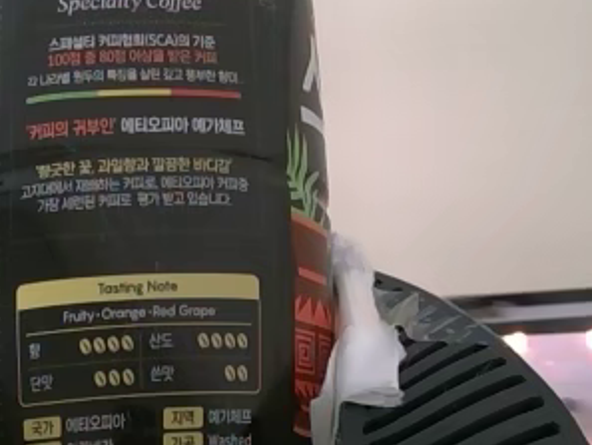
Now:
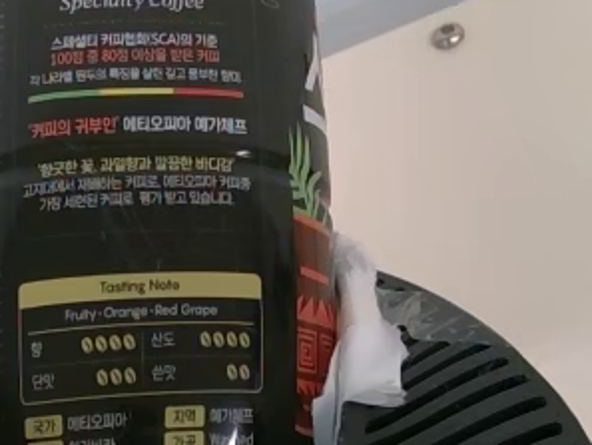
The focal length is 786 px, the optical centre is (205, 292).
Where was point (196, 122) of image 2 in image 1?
moved
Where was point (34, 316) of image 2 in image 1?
moved
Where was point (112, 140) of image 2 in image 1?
moved
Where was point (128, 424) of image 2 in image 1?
moved
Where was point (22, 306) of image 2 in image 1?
moved
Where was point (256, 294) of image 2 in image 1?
moved
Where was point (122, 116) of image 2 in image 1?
moved
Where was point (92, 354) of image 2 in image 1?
moved
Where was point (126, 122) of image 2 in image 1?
moved
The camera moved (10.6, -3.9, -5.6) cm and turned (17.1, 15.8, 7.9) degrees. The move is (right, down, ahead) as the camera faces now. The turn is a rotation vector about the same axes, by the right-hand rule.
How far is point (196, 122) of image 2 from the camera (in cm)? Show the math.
Same point in image 1: it moved, so can't triangulate
Depth by eye ≈ 10.4 cm
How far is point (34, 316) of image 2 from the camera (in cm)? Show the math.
Same point in image 1: it moved, so can't triangulate
Depth by eye ≈ 9.8 cm
